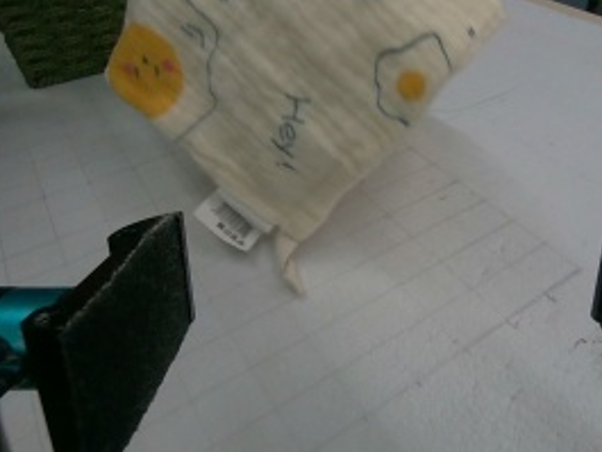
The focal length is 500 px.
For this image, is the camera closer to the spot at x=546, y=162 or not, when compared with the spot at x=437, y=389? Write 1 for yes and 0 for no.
0
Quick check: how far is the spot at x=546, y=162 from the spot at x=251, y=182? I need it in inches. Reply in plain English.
6.6 inches or so.
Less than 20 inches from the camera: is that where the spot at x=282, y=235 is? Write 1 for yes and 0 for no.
1
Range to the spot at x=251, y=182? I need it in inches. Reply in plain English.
It's 8.9 inches away.
